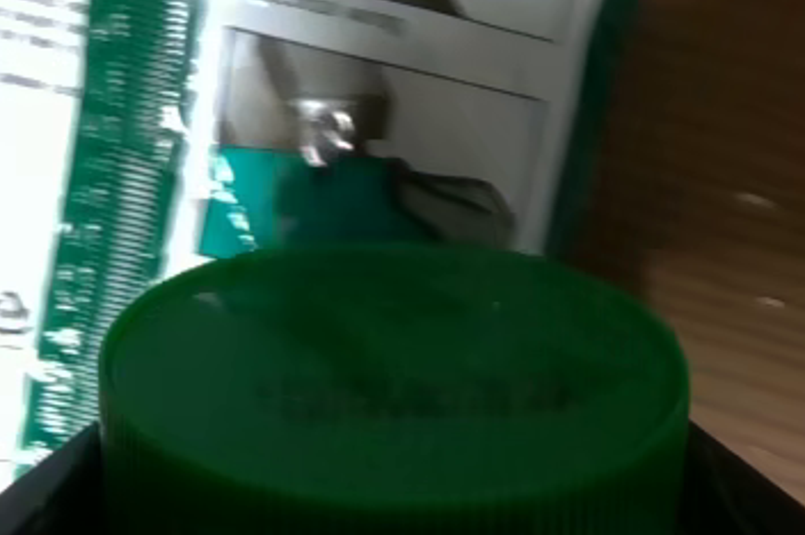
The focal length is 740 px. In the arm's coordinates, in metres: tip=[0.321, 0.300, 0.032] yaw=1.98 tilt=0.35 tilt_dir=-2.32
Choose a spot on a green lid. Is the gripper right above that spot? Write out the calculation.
Green lid: pixel (394, 408)
Going straight down, the gripper lands at: (409, 383)
Gap right in the picture ≈ 0.005 m (measured parallel to the ground, though from here the point appears left of the landing spot)
Gap up in the picture ≈ 0.019 m (measured parallel to the ground, though from here the point appears below the landing spot)
Picture right, in the arm's axes = (cos(yaw), sin(yaw)) = (cos(1.98), sin(1.98)) = (-0.398, 0.917)
Picture up, in the arm's axes = (-sin(yaw), cos(yaw)) = (-0.917, -0.398)
Move = gap right × picture right + gap up × picture up = 0.005 × (-0.398, 0.917) + 0.019 × (-0.917, -0.398) = (-0.019, -0.003) m
New position = tip + move = (0.321, 0.300) + (-0.019, -0.003) = (0.302, 0.297) m
Length of the move = √((-0.019)² + (-0.003)²) = 0.019 m
Lined up (within 0.02 m)? 0.019 < 0.02, so yes
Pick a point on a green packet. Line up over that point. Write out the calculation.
Green packet: pixel (222, 35)
Going straight down, the gripper lands at: (409, 383)
Gap right in the picture ≈ -0.028 m
Gap up in the picture ≈ 0.061 m
Picture right, in the arm's axes = (cos(yaw), sin(yaw)) = (cos(1.98), sin(1.98)) = (-0.398, 0.917)
Picture up, in the arm's axes = (-sin(yaw), cos(yaw)) = (-0.917, -0.398)
Move = gap right × picture right + gap up × picture up = -0.028 × (-0.398, 0.917) + 0.061 × (-0.917, -0.398) = (-0.045, -0.050) m
New position = tip + move = (0.321, 0.300) + (-0.045, -0.050) = (0.276, 0.250) m
Length of the move = √((-0.045)² + (-0.050)²) = 0.067 m
Lined up before the move (within 0.02 m)? 0.067 ≥ 0.02, so no
